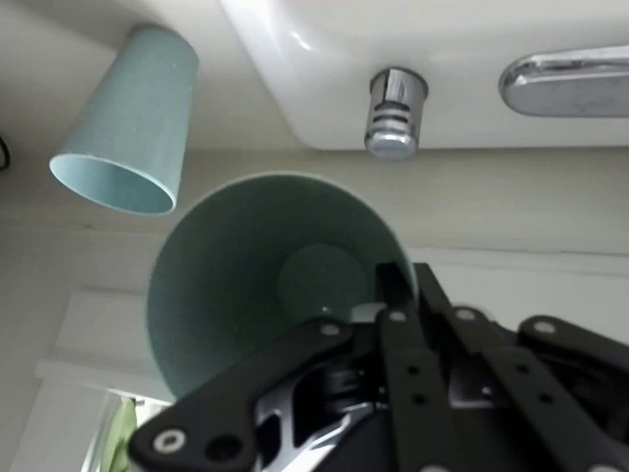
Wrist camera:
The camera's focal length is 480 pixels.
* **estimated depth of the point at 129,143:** 325 millimetres
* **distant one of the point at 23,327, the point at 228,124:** The point at 23,327
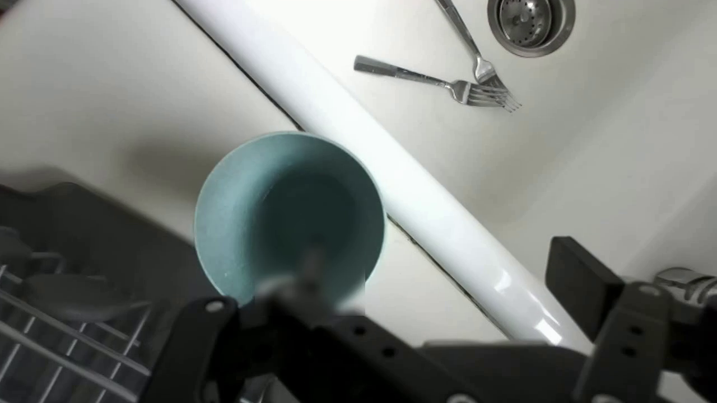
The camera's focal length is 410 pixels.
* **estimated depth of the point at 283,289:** 115 millimetres
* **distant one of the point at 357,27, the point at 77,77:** The point at 357,27
